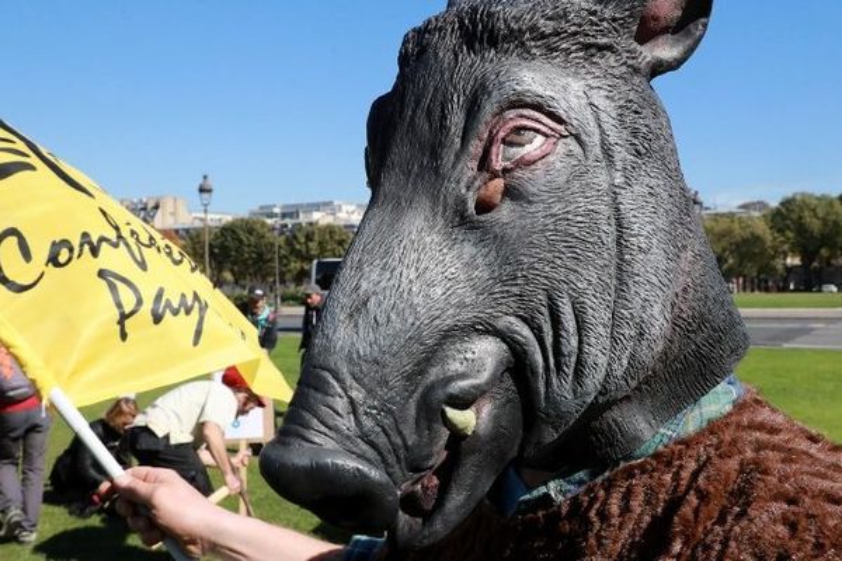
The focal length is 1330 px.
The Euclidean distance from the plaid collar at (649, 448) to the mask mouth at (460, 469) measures 151 mm.
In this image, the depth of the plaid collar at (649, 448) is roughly 1017 mm.
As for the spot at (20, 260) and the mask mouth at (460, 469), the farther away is the spot at (20, 260).
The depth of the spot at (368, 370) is 962 mm.
